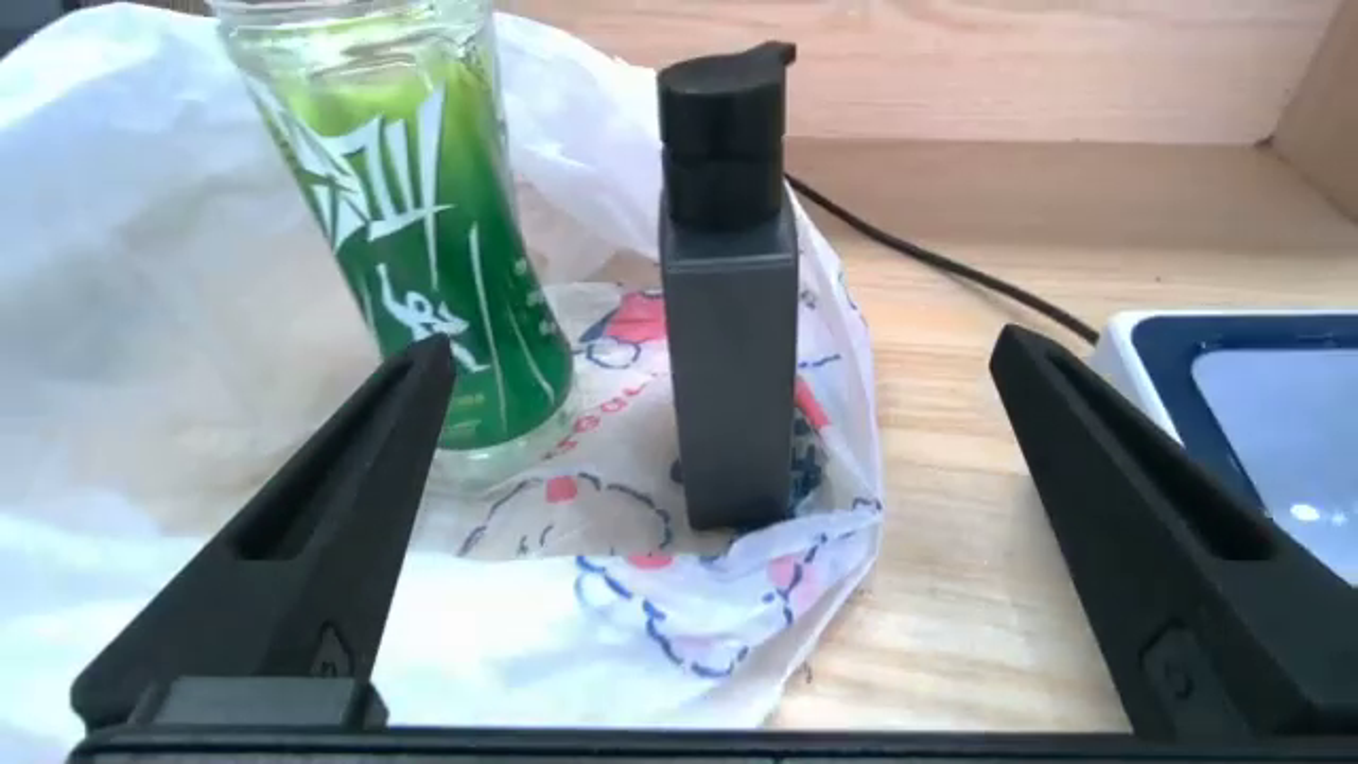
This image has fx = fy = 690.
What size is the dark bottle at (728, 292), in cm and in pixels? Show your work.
True span ≈ 14.3 cm
Opposite edges: (726, 56), (731, 525)
Span in pixels = √((731 - 726)² + (525 - 56)²) = 469 px
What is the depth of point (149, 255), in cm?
21.8
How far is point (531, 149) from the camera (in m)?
0.307
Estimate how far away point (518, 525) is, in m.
0.242
